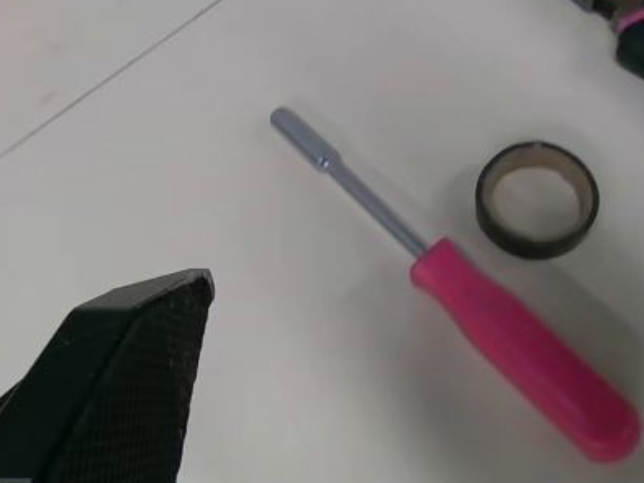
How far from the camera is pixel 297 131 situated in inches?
10.06

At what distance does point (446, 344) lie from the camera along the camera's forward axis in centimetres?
21.0

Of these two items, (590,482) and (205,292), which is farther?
(590,482)

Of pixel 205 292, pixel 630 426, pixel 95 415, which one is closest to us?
pixel 95 415

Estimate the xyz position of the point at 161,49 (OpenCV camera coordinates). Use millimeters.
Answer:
(-73, -87, 296)

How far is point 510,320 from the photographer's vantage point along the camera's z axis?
0.20 meters

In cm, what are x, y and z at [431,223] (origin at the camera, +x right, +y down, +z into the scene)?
(4.0, -0.7, 23.0)

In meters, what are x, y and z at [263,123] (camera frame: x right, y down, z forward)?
(-0.024, -0.048, 0.265)

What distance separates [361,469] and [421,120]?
0.13 m

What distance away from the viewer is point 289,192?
248mm

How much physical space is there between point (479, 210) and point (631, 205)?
0.05 m

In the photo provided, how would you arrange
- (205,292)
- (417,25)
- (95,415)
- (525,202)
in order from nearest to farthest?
(95,415)
(205,292)
(525,202)
(417,25)

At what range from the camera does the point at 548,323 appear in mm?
206

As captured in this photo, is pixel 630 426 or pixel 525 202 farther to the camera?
pixel 525 202

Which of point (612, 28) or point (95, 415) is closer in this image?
point (95, 415)

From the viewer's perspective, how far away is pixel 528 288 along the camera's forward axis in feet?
0.70

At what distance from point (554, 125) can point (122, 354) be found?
0.675ft

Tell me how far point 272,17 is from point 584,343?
19.3 cm

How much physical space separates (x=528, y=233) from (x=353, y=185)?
6.6 centimetres

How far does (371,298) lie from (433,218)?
0.123 ft

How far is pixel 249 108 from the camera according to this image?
0.27 m

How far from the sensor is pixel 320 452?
20.5cm

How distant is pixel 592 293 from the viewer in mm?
207
